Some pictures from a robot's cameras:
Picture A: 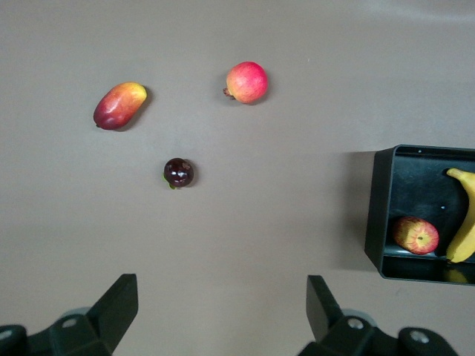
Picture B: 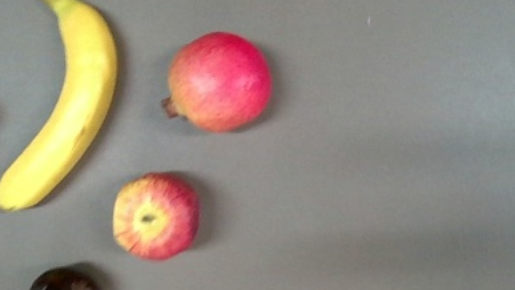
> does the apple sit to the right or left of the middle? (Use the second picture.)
Left
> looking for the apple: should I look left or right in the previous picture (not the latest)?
Right
